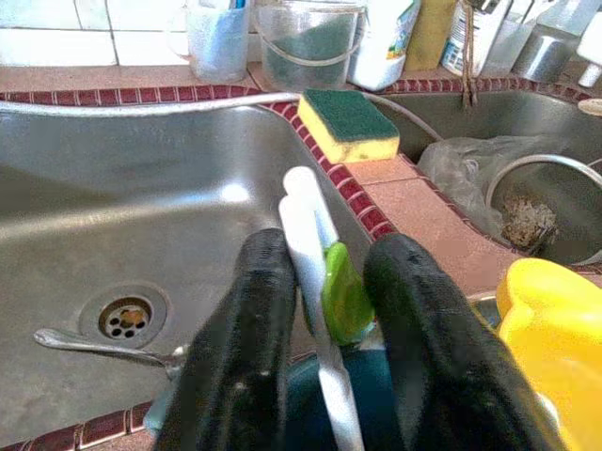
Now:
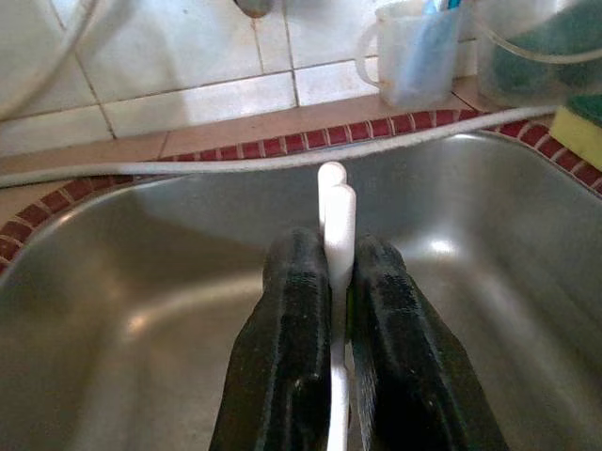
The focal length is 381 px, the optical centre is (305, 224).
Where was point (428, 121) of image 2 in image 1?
[224, 93]
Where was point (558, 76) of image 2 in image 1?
[304, 73]
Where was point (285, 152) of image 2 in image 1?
[99, 104]
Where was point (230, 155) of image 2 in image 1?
[44, 100]
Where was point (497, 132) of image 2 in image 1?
[270, 108]
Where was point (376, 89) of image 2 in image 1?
[186, 61]
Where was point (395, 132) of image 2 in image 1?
[197, 99]
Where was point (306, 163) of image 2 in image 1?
[117, 115]
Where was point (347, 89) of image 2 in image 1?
[161, 57]
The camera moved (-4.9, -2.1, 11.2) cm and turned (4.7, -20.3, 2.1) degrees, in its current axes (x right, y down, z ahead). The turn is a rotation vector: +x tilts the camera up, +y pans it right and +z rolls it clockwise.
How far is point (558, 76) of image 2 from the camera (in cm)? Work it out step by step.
Same point in image 1: (304, 73)
Lens distortion: small
Without the rotation = (304, 73) rotated by (-4.7, 20.3, -2.1) degrees = (437, 98)
Disparity in x = 437 − 558 = -121 px
Pixels from centre = 437 − 305 = 132 px
Depth = (focal length × move right − pixels from centre × move ahead) ÷ disparity = (381 × (-4.9) − 132 × 11.2) ÷ (-121) = (-1866.9 − 1478.4) ÷ (-121) = -3345.3 ÷ (-121) = 27.6 cm
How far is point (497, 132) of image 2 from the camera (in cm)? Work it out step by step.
Same point in image 1: (270, 108)
Lens distortion: small
Without the rotation = (270, 108) rotated by (-4.7, 20.3, -2.1) degrees = (403, 138)
Disparity in x = 403 − 497 = -94 px
Pixels from centre = 403 − 305 = 98 px
Depth = (focal length × move right − pixels from centre × move ahead) ÷ disparity = (381 × (-4.9) − 98 × 11.2) ÷ (-94) = (-1866.9 − 1097.6) ÷ (-94) = -2964.5 ÷ (-94) = 31.5 cm
